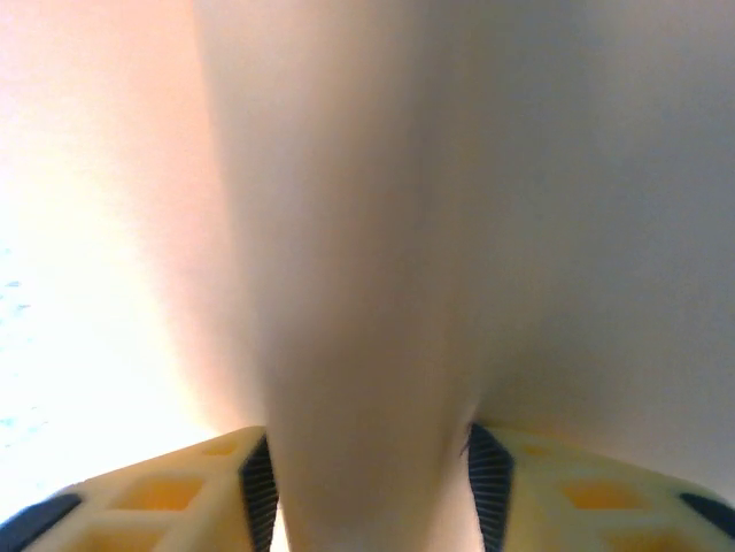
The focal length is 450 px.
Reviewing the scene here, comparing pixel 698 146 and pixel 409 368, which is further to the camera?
pixel 409 368

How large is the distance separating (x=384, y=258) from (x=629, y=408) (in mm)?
58

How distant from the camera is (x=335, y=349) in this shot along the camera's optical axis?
8.9cm

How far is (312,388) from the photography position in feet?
0.306

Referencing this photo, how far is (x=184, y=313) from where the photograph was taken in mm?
89

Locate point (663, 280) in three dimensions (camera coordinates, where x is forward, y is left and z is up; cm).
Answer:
(7.7, -5.1, 0.0)

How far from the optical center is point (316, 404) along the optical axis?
3.73 inches

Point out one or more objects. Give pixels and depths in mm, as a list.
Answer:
- sheet (368,230): 78 mm

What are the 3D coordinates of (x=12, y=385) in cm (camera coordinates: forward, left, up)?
(10.1, 8.1, -2.4)

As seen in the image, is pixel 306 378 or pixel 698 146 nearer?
pixel 698 146

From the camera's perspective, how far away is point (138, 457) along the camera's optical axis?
10.7 centimetres

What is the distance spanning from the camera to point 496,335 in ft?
0.276

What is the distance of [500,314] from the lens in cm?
8.2

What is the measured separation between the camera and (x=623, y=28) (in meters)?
0.063

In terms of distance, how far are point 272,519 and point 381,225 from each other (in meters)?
0.059

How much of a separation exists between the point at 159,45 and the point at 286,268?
0.041 metres

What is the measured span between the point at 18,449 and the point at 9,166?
0.237 feet

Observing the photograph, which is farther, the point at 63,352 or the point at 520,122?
the point at 63,352
